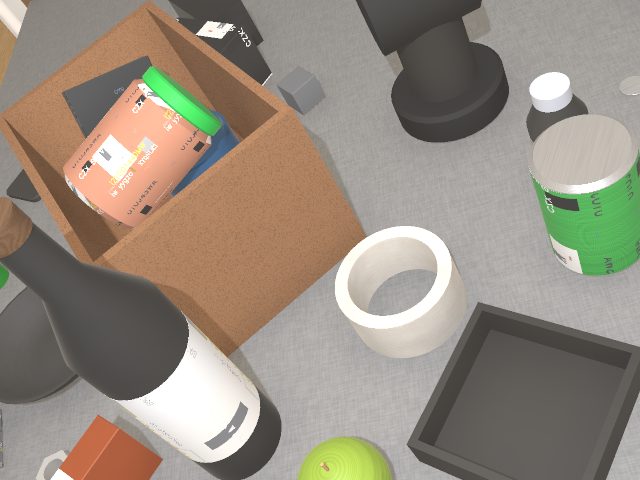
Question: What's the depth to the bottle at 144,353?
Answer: about 481 mm

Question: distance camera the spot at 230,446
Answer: about 574 mm

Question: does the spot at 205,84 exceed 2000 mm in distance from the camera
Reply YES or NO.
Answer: NO

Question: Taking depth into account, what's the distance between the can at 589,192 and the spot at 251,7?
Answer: about 661 mm

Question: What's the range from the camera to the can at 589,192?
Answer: about 514 mm

